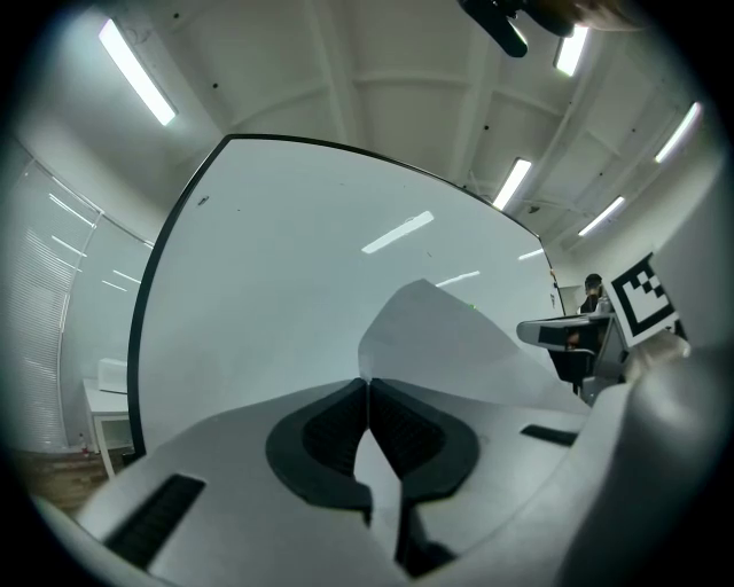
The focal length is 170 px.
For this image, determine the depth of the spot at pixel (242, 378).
14.9 centimetres
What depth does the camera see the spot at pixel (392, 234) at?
27.4 centimetres
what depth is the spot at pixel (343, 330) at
19.9 centimetres
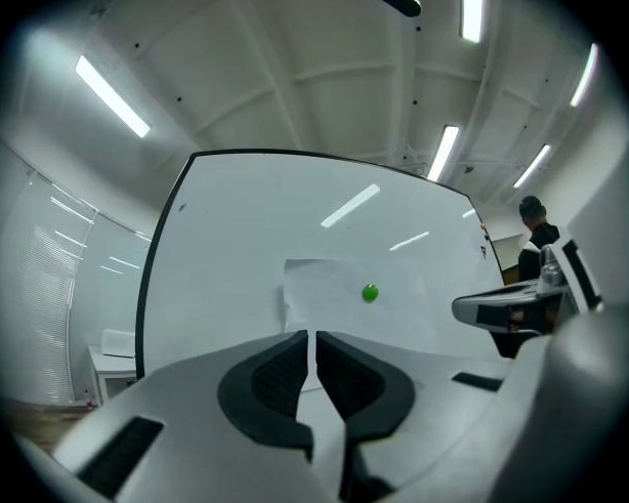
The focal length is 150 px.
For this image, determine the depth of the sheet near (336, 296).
26.8 centimetres
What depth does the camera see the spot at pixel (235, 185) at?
33.2 centimetres
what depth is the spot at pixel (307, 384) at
19.5 centimetres
